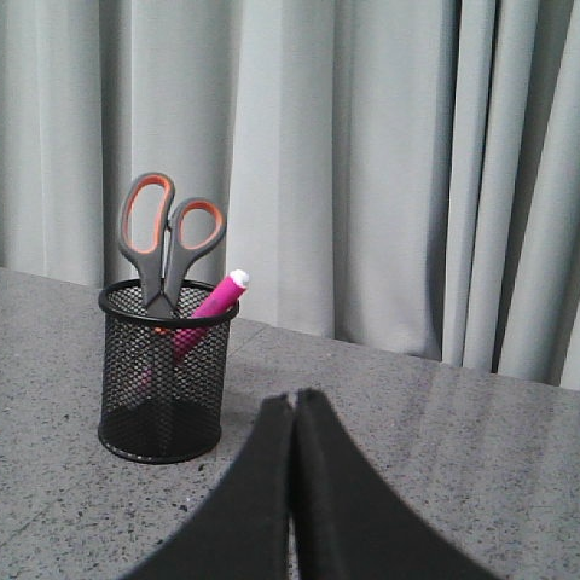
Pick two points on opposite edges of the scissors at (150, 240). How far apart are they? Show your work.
Real size ≈ 5.9 cm
Opposite edges: (119, 221), (190, 265)
Size in pixels = sqrt((190 - 119)^2 + (265 - 221)^2) = 84 px
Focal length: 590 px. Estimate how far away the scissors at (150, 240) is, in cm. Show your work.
Distance from the camera = focal length * real size / size in pixels = 590 * 5.9 / 84 = 41.4 cm
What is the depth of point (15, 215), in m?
0.761
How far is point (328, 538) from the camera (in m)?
0.067
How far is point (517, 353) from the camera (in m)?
0.603
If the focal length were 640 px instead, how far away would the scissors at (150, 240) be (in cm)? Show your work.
Distance from the camera = focal length * real size / size in pixels = 640 * 5.9 / 84 = 45.0 cm
